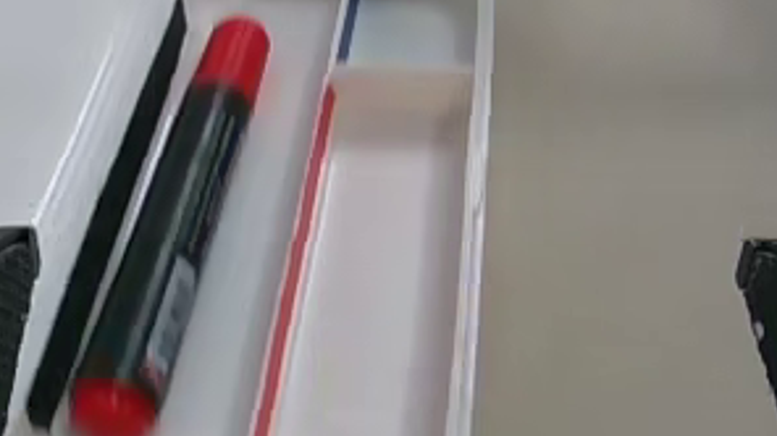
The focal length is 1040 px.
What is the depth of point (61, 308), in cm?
20.0
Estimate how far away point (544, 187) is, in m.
0.239
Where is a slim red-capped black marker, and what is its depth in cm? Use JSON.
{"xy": [132, 345], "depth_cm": 19.0}
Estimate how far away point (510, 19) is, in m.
0.281
